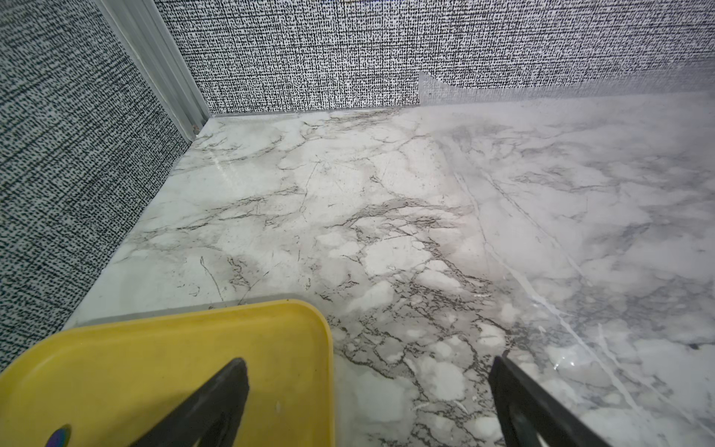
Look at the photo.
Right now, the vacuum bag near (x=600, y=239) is 9 inches from the gripper tips.
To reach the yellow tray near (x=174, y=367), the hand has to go left.
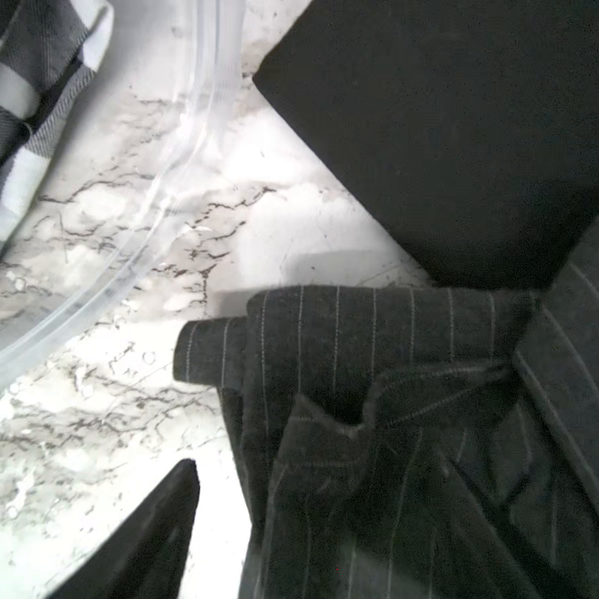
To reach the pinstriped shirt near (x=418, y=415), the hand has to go right.
